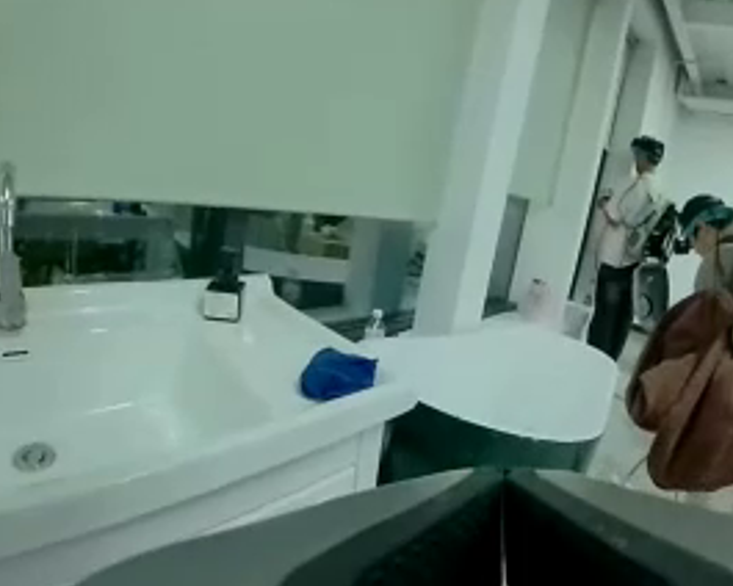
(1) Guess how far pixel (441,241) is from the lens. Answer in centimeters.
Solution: In this image, the depth of pixel (441,241) is roughly 161.0 centimeters.
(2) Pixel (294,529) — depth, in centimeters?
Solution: In this image, the depth of pixel (294,529) is roughly 8.1 centimeters.
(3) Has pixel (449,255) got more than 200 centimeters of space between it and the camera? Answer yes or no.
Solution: No.
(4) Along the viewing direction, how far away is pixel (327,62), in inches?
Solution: The range from the camera to pixel (327,62) is 42.4 inches.
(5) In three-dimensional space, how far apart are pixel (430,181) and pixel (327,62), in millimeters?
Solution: Measured in 3D, the distance from pixel (430,181) to pixel (327,62) is 585 millimeters.
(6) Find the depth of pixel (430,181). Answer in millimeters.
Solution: Relative to the camera, pixel (430,181) sits at a depth of 1493 millimeters.
